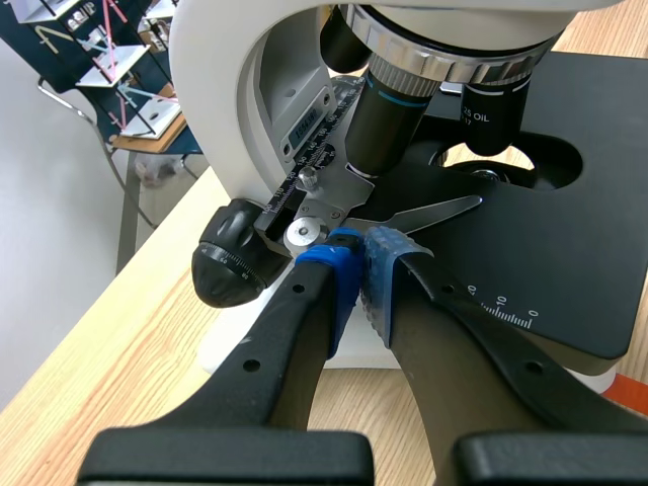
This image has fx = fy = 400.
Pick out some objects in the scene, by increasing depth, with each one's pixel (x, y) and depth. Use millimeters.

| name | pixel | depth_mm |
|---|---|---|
| white microscope | [453, 126] | 179 |
| blue chair | [60, 71] | 976 |
| clear plastic bag | [153, 170] | 1785 |

